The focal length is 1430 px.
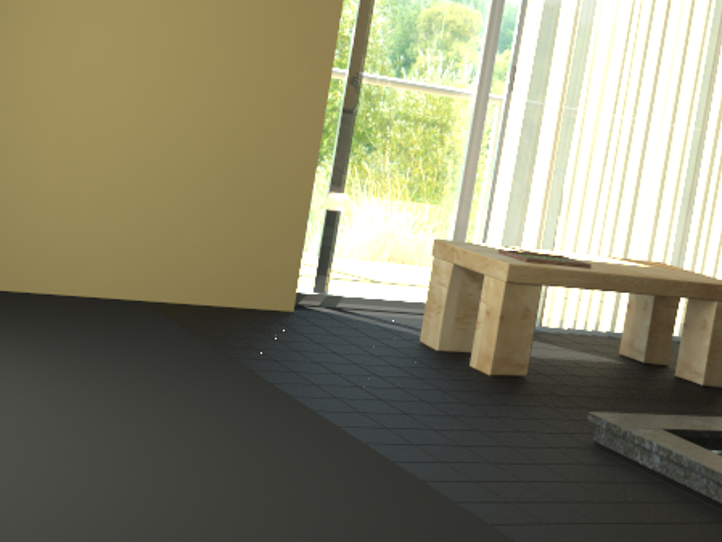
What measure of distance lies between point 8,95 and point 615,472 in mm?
2500

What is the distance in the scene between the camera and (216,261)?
217 inches

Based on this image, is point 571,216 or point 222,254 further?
point 571,216

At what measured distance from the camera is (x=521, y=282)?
5042 millimetres

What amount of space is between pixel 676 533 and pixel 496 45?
3.08m

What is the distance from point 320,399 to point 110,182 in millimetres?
1461

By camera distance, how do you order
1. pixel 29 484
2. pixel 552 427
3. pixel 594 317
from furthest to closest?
pixel 594 317, pixel 552 427, pixel 29 484

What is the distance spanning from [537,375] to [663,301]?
0.88 meters

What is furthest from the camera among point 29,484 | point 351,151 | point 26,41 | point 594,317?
point 594,317

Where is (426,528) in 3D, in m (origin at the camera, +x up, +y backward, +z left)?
(-0.56, -3.21, -0.15)

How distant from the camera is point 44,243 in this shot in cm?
519

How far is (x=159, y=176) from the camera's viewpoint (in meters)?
5.35

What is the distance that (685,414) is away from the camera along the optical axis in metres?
4.94

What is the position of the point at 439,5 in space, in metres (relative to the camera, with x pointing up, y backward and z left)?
(1.12, -5.96, -0.33)

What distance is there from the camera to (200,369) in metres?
4.42

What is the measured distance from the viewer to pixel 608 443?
4.26 meters

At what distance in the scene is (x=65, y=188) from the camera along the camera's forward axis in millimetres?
5190

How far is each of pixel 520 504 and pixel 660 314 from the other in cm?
248

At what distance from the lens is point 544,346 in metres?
5.86

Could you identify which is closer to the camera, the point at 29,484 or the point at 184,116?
the point at 29,484

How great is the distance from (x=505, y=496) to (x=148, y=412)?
3.15 feet

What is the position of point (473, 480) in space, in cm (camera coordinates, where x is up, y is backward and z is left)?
(-52, -366, -28)
